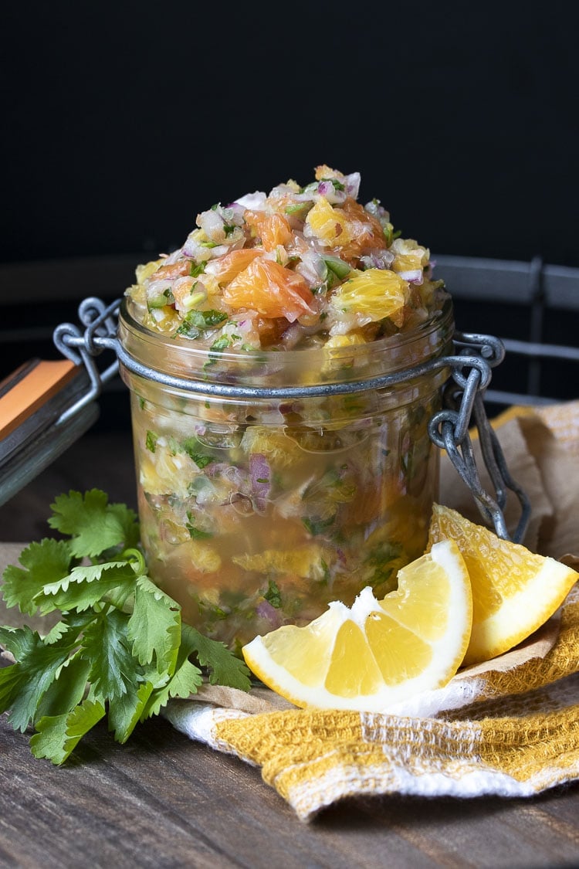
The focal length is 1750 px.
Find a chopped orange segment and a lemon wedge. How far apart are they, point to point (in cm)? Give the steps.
Chopped orange segment: pixel (270, 291), depth ≈ 49.5 cm
Lemon wedge: pixel (374, 641), depth ≈ 50.3 cm
Offset in the image plane ≈ 10.4 cm
Depth offset = 50.3 - 49.5 = 0.8 cm
Total distance = sqrt(offset in the image plane^2 + depth offset^2) = sqrt(10.4^2 + 0.8^2) = 10.4 cm
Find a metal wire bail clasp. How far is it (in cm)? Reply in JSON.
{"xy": [460, 436], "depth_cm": 52.9}
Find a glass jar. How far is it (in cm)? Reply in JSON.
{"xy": [282, 470], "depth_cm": 51.0}
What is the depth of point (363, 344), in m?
0.502
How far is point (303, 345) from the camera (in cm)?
50.5
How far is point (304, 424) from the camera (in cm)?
50.6
